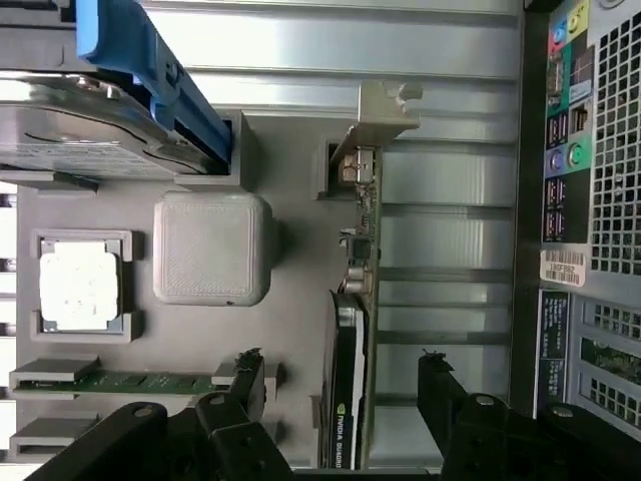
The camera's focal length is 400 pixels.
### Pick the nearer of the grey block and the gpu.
grey block

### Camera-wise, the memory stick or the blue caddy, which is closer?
blue caddy

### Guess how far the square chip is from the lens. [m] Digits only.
0.220

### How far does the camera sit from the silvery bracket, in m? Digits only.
0.118

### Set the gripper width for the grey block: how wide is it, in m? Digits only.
0.030

